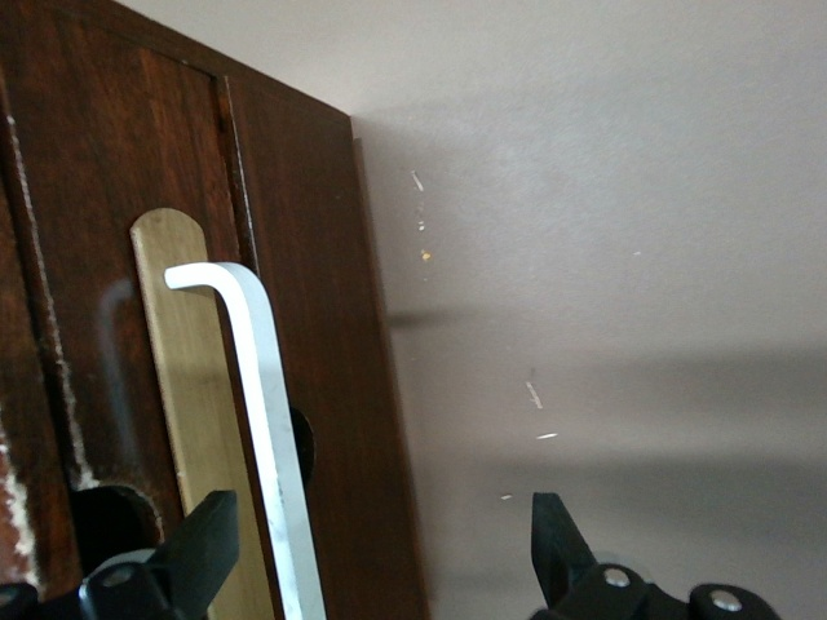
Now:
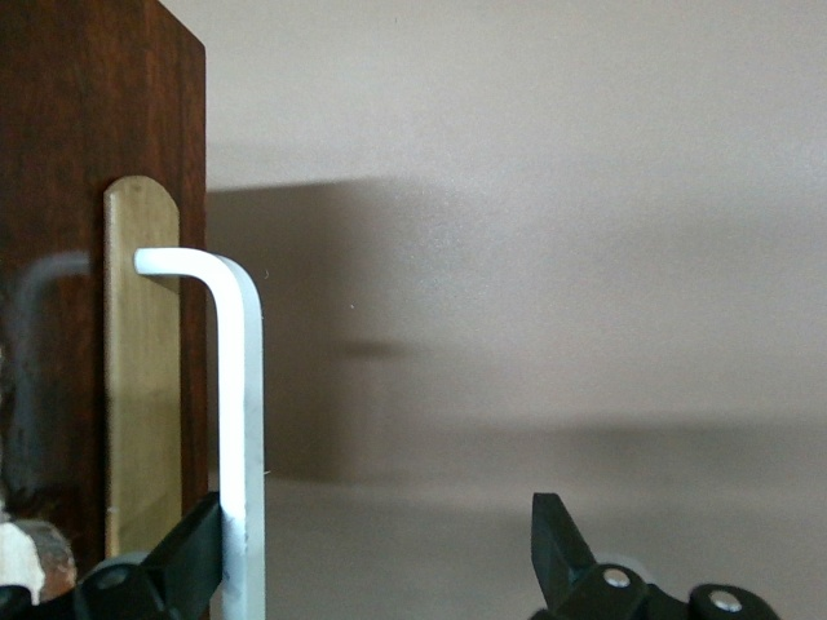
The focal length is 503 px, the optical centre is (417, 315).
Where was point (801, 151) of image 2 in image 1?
out of view
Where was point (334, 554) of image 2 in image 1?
[643, 516]
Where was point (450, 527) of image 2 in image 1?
[790, 486]
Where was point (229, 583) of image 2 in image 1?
moved
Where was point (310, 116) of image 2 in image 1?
[574, 42]
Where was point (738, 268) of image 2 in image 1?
out of view
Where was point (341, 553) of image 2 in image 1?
[652, 514]
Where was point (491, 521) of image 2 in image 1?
out of view
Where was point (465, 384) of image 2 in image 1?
[802, 324]
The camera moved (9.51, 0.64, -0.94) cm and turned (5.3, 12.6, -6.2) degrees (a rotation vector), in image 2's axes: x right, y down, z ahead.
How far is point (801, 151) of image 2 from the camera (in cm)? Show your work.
In image 1: out of view, so can't triangulate
Estimated depth ~ 23.9 cm
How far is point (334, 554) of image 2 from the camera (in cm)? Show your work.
In image 1: (643, 516)
Lens distortion: small
Without the rotation = (643, 516) rotated by (-5.3, -12.6, 6.2) degrees = (503, 574)
Parallax in x = 503 - 334 = 169 px
Pixels from centre = 503 - 417 = 86 px
Depth = (focal length * move right - pixels from centre * move ahead) / parallax = (503 * 9.51 - 86 * (-0.94)) / 169 = (4783.53 - (-80.84)) / 169 = 4864.37 / 169 = 28.8 cm
